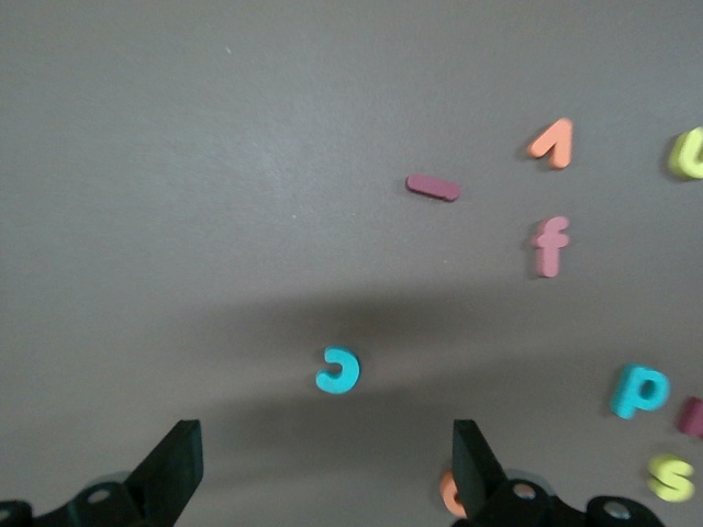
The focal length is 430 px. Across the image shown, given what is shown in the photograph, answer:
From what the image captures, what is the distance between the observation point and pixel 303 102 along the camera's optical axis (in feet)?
0.74

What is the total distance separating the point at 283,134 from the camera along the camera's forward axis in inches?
8.88

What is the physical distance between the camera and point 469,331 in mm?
239

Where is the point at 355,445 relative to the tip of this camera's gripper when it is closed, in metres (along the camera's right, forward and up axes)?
(0.011, 0.075, -0.038)

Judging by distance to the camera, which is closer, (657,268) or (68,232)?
(68,232)

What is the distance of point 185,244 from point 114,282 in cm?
4.3

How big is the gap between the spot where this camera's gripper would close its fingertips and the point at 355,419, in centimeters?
7.8

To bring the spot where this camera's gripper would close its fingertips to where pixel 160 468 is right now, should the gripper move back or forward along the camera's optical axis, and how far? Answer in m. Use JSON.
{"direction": "back", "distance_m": 0.046}

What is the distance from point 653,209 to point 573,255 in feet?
0.17

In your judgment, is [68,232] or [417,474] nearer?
[68,232]

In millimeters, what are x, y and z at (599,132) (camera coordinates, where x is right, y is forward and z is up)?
(136, 236, 76)

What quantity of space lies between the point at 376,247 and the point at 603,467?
7.40 inches

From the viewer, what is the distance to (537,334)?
0.792ft

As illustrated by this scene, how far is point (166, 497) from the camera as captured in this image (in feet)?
0.40

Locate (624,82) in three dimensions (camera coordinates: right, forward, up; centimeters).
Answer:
(15.0, 23.5, 10.3)

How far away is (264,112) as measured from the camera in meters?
0.22

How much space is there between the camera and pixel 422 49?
0.23 metres

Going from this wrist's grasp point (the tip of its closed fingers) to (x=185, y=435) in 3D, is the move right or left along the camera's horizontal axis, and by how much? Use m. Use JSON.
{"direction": "left", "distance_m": 0.044}

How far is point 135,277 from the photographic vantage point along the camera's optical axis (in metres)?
0.23

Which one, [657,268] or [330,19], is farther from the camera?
[657,268]

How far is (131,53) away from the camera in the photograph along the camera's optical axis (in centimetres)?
21.8

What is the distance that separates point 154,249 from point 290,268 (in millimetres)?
73

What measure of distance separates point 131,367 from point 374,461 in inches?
5.66

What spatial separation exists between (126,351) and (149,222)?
71 mm

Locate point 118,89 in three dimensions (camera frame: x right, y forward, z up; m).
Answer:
(-0.123, 0.219, 0.093)
